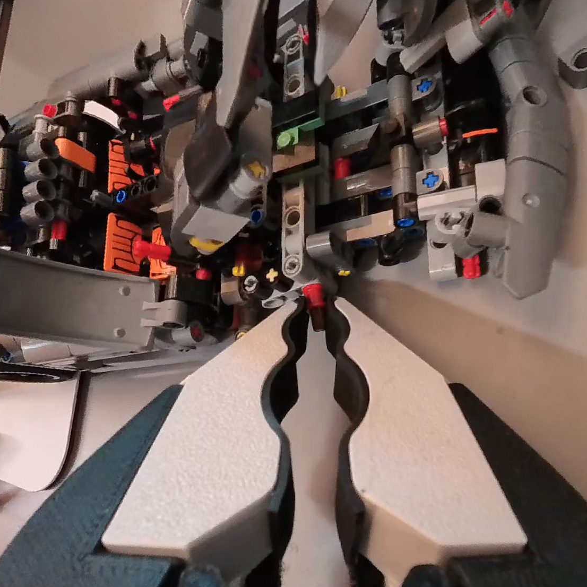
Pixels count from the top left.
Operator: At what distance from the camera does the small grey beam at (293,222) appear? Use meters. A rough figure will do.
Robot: roughly 0.14m
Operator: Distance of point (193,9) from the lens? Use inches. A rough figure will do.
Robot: roughly 5in
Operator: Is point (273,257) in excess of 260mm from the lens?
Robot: no
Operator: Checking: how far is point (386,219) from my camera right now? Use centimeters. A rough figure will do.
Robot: roughly 13cm
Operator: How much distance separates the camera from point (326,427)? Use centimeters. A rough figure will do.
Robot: roughly 15cm
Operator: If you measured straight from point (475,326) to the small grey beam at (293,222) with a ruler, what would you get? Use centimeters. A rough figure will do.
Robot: roughly 7cm
